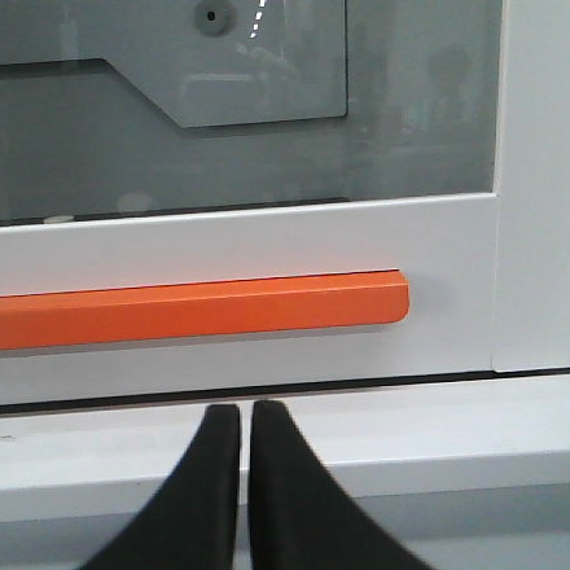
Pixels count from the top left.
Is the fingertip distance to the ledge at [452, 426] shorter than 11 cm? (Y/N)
N.
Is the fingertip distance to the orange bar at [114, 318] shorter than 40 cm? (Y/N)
Y.
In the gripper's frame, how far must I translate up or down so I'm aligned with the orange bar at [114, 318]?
6.2 cm down.
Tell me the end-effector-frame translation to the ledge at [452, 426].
10.9 cm right, 11.6 cm down, 18.5 cm forward.
